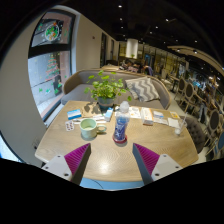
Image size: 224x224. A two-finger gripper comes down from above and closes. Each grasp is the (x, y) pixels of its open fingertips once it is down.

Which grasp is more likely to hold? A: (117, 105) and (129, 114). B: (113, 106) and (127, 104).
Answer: A

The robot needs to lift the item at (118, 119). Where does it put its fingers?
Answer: [[116, 109], [130, 108]]

